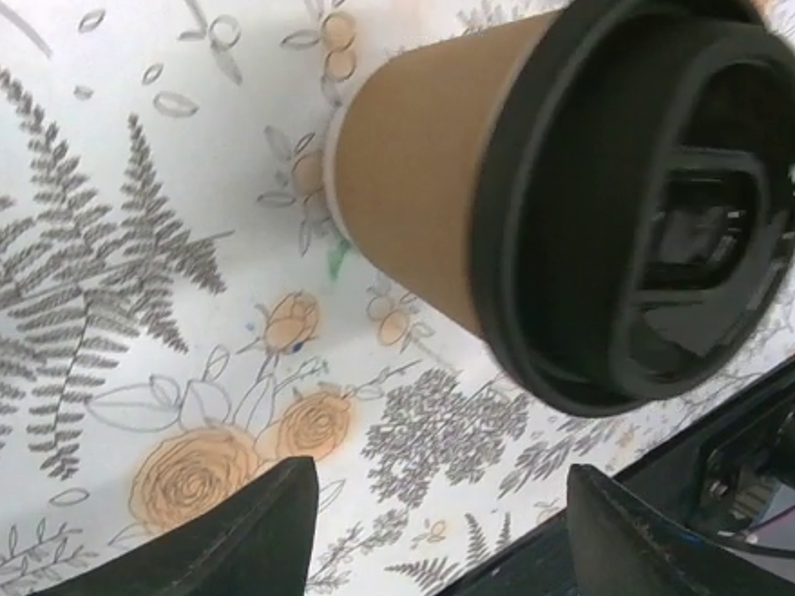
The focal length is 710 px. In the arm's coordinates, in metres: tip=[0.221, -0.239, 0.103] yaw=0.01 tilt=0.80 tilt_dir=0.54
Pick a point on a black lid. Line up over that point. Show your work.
Black lid: pixel (638, 207)
Spot straight below the gripper: (245, 344)
Error right in the picture ≈ 0.015 m
Error up in the picture ≈ 0.060 m
Picture right, in the arm's axes = (cos(yaw), sin(yaw)) = (cos(0.01), sin(0.01)) = (1.000, 0.010)
Picture up, in the arm's axes = (-sin(yaw), cos(yaw)) = (-0.010, 1.000)
Move = error right × picture right + error up × picture up = 0.015 × (1.000, 0.010) + 0.060 × (-0.010, 1.000) = (0.014, 0.060) m
New position = tip + move = (0.221, -0.239) + (0.014, 0.060) = (0.235, -0.179) m
Length of the move = √(0.014² + 0.060²) = 0.062 m
Lined up before the move (within 0.02 m)? 0.062 ≥ 0.02, so no
